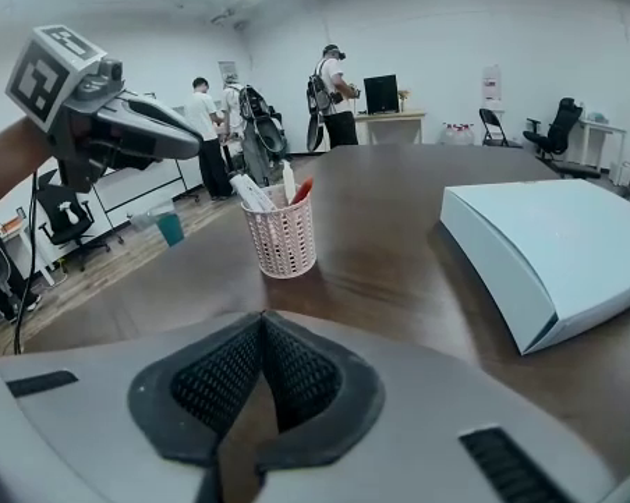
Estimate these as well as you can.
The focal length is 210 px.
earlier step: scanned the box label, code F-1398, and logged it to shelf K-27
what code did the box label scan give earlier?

the box label scan gave the code F-1398.

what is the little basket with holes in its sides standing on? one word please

table

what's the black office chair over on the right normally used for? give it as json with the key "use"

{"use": "sitting on"}

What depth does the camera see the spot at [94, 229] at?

~1.78 m

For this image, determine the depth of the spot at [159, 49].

~1.68 m

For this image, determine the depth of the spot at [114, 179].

~1.85 m

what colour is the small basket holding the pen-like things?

light pink

